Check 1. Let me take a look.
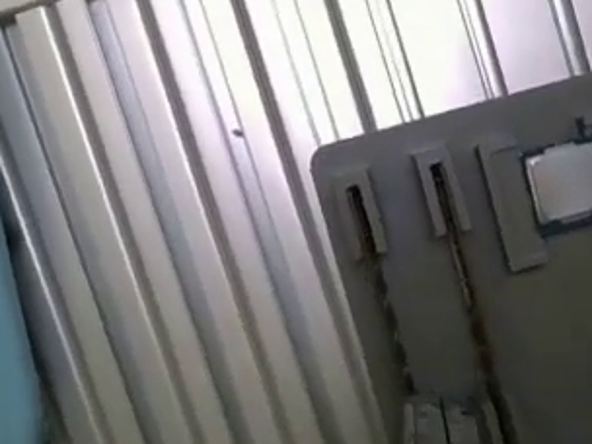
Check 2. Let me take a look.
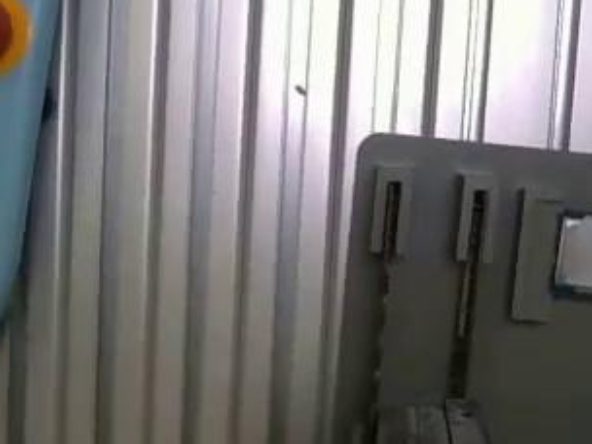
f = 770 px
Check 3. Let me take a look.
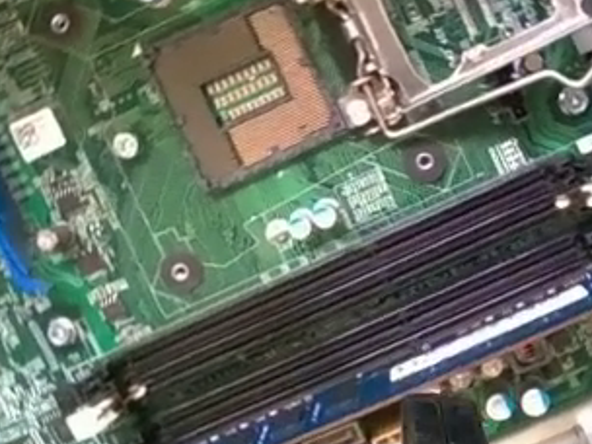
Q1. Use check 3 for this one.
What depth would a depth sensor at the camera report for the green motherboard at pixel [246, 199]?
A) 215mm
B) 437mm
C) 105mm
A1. A

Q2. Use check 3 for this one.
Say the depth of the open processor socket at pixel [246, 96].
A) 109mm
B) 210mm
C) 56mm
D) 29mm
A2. B

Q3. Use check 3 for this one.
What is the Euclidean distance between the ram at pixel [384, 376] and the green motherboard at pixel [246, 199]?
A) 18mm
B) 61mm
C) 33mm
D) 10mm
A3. B

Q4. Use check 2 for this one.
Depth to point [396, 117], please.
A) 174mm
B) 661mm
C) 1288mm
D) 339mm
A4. D

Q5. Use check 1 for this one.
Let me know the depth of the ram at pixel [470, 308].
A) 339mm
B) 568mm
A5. A

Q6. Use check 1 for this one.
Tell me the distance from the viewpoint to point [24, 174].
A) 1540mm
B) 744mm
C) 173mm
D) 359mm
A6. D

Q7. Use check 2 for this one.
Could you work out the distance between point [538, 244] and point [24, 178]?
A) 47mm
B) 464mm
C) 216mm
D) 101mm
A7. C

